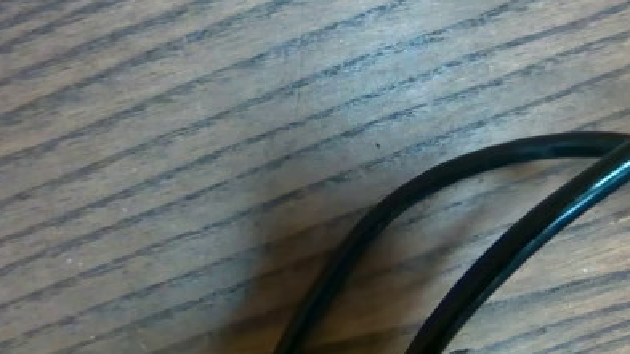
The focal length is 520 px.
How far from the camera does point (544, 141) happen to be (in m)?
0.111

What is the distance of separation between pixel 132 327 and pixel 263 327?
28 millimetres

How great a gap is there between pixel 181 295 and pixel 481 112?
7.6 centimetres

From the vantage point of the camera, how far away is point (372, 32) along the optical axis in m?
0.115

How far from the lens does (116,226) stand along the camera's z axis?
0.117 metres

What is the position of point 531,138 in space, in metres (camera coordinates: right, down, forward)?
(0.048, -0.009, 0.111)

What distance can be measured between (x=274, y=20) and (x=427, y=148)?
1.67 inches

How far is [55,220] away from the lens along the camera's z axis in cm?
11.8

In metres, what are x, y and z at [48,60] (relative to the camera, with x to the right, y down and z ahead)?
(-0.054, -0.024, 0.119)

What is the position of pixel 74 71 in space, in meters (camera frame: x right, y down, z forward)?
(-0.049, -0.022, 0.119)

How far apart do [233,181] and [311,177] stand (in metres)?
0.017

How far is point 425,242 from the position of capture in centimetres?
11.2

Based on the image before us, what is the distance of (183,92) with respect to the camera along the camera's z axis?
0.117m

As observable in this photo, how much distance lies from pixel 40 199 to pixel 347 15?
75 mm

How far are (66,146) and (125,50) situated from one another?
2.4 cm

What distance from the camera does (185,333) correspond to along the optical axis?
11.5 cm

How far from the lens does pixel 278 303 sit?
0.373 ft

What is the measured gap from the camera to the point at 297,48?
4.55 inches
